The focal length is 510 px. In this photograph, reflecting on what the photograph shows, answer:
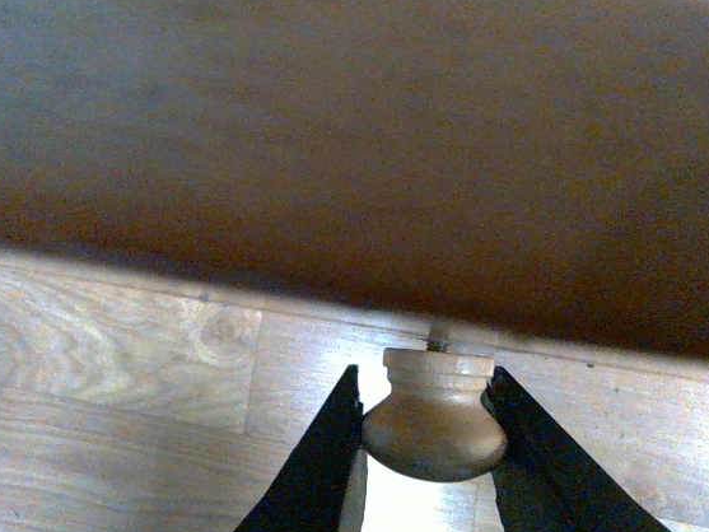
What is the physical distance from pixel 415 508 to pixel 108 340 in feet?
0.95

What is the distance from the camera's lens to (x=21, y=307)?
45.3cm

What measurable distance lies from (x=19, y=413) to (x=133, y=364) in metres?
0.11

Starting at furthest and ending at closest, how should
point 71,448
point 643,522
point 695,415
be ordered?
point 71,448 → point 695,415 → point 643,522

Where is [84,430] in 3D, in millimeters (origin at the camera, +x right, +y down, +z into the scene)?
(-227, 139, 431)

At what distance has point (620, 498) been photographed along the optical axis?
6.5 centimetres

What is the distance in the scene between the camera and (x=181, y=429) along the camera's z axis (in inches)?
16.57

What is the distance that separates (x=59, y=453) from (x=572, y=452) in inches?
18.56

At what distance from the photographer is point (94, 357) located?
1.439ft

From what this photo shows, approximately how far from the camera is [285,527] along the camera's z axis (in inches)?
2.42

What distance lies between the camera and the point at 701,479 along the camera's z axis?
37.3 centimetres

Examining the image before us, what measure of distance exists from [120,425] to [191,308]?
0.374 ft

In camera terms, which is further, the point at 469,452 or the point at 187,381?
the point at 187,381

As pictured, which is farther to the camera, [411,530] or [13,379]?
[13,379]

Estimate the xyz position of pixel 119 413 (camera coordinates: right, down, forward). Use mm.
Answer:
(-197, 123, 429)

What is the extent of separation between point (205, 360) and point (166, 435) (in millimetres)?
69

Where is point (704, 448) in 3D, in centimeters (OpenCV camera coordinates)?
(27.0, 14.1, 37.7)

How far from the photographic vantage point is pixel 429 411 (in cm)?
8.1

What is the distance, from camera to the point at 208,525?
408 millimetres

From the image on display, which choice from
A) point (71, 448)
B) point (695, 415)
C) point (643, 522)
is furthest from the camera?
point (71, 448)

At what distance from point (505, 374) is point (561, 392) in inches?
13.28

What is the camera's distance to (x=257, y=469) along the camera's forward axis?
41.0cm

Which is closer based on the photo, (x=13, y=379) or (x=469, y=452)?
(x=469, y=452)
